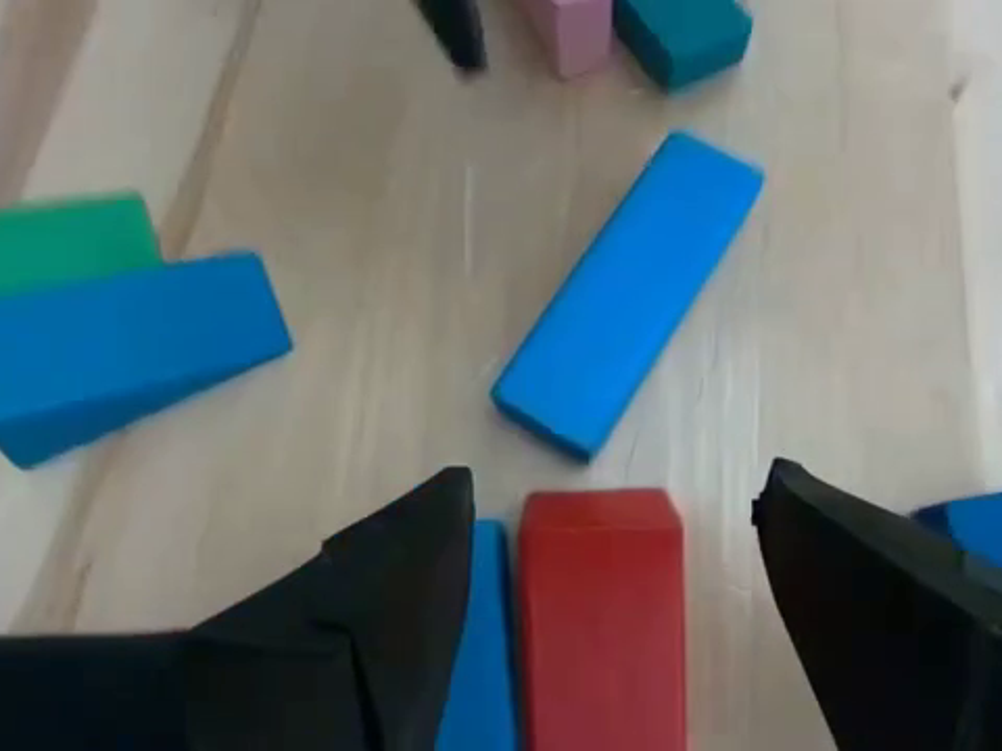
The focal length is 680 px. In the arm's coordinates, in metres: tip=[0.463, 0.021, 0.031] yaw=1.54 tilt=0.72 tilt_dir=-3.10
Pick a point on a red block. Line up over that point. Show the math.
Red block: pixel (600, 606)
Spot straight below the gripper: (615, 508)
Offset right in the image: about -0.003 m
Offset up in the image: about -0.016 m
Image right, in the arm's axes = (cos(yaw), sin(yaw)) = (cos(1.54), sin(1.54)) = (0.031, 1.000)
Image up, in the arm's axes = (-sin(yaw), cos(yaw)) = (-1.000, 0.031)
Move = offset right * image right + offset up * image up = -0.003 * (0.031, 1.000) + (-0.016) * (-1.000, 0.031) = (0.016, -0.003) m
Target = tip + move = (0.463, 0.021) + (0.016, -0.003) = (0.479, 0.018) m
Distance to move = sqrt(0.016^2 + (-0.003)^2) = 0.016 m
Lined up before the move (within 0.02 m)? 0.016 < 0.02, so yes
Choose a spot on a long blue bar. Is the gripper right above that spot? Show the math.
Long blue bar: pixel (631, 291)
Spot straight below the gripper: (615, 508)
Offset right in the image: about 0.005 m
Offset up in the image: about 0.047 m
Image right, in the arm's axes = (cos(yaw), sin(yaw)) = (cos(1.54), sin(1.54)) = (0.031, 1.000)
Image up, in the arm's axes = (-sin(yaw), cos(yaw)) = (-1.000, 0.031)
Move = offset right * image right + offset up * image up = 0.005 * (0.031, 1.000) + 0.047 * (-1.000, 0.031) = (-0.047, 0.006) m
Target = tip + move = (0.463, 0.021) + (-0.047, 0.006) = (0.416, 0.027) m
Distance to move = sqrt((-0.047)^2 + 0.006^2) = 0.047 m
Lined up (within 0.02 m)? 0.047 >= 0.02, so no
